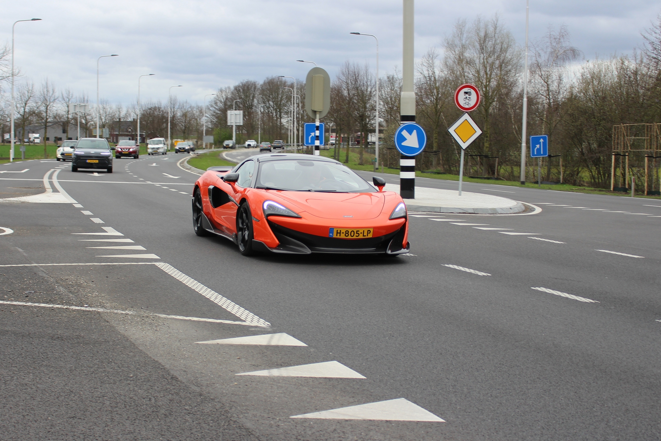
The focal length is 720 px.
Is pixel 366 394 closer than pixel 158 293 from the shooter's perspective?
Yes

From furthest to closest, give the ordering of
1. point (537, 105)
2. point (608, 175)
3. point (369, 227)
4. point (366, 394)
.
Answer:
1. point (537, 105)
2. point (608, 175)
3. point (369, 227)
4. point (366, 394)

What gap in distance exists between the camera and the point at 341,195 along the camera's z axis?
9512 mm

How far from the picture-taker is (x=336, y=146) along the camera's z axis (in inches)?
2704

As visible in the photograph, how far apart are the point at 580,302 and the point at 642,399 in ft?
9.44

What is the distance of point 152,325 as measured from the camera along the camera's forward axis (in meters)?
5.69

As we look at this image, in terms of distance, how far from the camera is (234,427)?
140 inches

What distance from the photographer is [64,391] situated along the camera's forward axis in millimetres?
4066

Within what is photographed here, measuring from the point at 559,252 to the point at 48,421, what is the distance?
333 inches

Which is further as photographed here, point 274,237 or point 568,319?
point 274,237

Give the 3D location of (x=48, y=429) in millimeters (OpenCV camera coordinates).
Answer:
(-1380, 1023, 3487)

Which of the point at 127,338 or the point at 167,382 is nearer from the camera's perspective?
the point at 167,382

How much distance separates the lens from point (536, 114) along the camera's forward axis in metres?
42.0

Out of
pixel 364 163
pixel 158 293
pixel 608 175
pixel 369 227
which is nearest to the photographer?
pixel 158 293

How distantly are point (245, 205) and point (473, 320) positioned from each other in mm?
4337

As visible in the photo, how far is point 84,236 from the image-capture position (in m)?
11.3

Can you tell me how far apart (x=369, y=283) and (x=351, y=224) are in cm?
121

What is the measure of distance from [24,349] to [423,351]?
277 cm

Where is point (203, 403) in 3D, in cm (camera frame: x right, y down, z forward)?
(-69, 100, 390)

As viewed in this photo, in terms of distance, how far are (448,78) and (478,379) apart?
47339 millimetres

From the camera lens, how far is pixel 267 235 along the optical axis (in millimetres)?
8979

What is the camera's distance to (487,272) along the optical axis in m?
8.66

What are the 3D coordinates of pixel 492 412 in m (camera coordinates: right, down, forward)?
(0.86, 1.03, 3.84)
